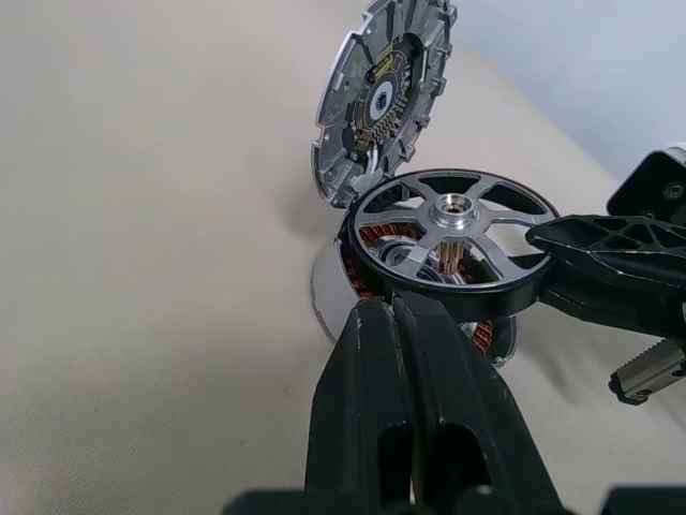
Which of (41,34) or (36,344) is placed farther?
(41,34)

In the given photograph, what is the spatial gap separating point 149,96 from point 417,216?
14.8cm

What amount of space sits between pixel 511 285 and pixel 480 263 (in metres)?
0.017

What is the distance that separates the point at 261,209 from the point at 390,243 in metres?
0.067

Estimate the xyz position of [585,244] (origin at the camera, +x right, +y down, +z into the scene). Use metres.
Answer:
(0.083, -0.008, 0.143)

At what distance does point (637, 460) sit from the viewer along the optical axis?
0.221 meters

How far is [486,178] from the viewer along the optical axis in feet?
0.603

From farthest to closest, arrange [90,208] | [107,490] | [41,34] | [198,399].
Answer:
1. [41,34]
2. [90,208]
3. [198,399]
4. [107,490]

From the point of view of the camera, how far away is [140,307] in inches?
5.48

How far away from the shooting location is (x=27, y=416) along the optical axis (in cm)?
10.7

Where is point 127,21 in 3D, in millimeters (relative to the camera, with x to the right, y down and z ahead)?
(-125, -143, 238)

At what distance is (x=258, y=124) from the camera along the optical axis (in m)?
0.239

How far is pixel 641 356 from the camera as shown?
0.567 feet

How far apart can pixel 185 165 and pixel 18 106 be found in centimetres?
6.6

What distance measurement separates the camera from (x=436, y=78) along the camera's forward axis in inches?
7.38

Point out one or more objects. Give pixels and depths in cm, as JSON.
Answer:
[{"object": "spoked rotor", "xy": [456, 241], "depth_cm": 15.4}, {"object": "lid", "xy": [381, 97], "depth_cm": 16.4}]

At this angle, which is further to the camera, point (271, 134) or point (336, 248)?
point (271, 134)

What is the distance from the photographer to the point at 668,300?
13.8cm
